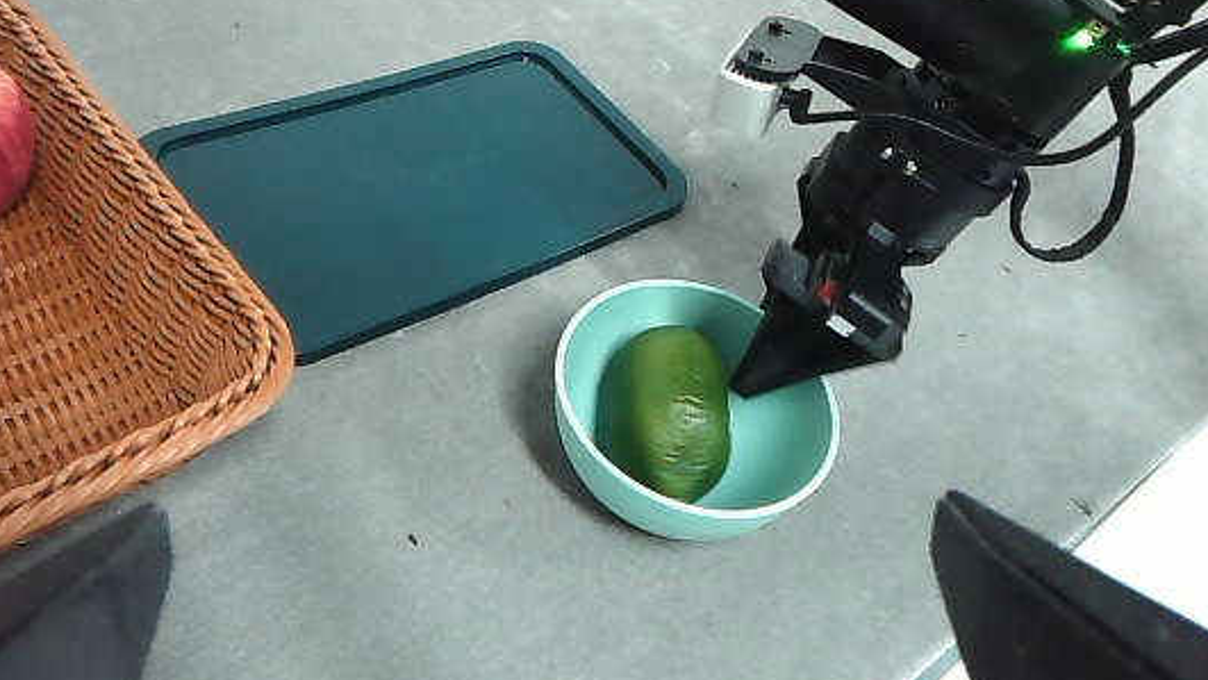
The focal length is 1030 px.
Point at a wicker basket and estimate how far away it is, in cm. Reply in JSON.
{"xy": [85, 346], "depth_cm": 43.1}
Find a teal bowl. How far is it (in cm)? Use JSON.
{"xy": [710, 526], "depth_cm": 40.1}
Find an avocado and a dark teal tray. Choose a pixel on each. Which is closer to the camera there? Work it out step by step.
Avocado: at (665, 405), depth ~ 42.5 cm
Dark teal tray: at (417, 185), depth ~ 55.3 cm
Compare the depths: 42.5 < 55.3
Answer: avocado
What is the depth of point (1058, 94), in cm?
37.5
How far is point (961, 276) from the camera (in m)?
0.596
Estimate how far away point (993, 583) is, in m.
0.106
